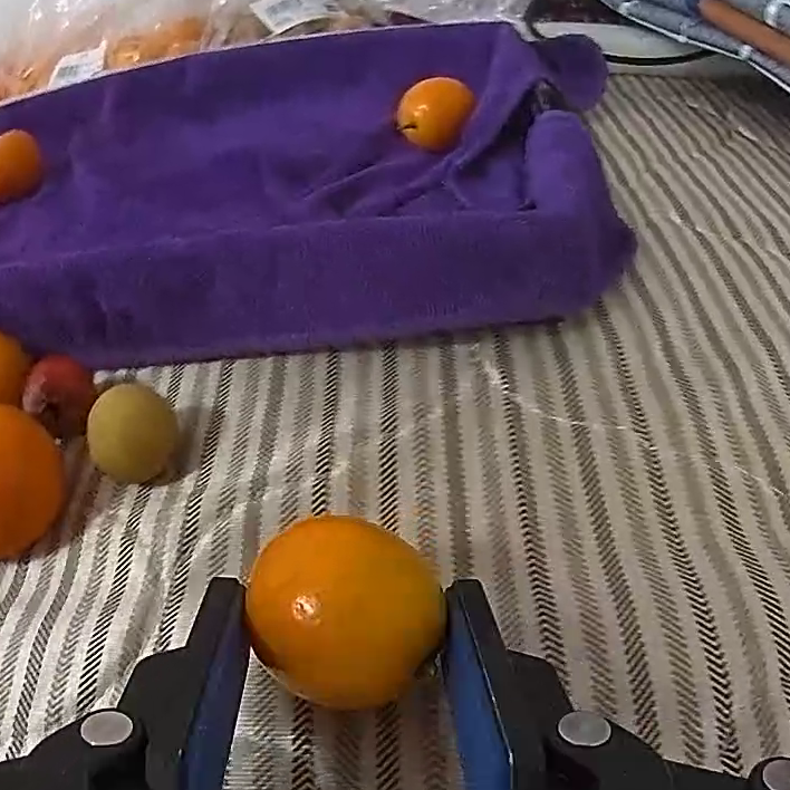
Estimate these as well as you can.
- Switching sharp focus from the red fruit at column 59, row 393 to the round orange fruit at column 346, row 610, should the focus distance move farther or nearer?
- Nearer.
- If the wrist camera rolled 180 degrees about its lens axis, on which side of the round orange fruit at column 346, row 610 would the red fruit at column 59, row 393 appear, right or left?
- Right.
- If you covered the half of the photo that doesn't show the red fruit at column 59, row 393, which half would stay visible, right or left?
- Left.
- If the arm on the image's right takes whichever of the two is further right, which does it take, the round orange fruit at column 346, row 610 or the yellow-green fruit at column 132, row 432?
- The round orange fruit.
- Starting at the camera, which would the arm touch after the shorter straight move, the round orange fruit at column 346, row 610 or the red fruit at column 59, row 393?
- The round orange fruit.
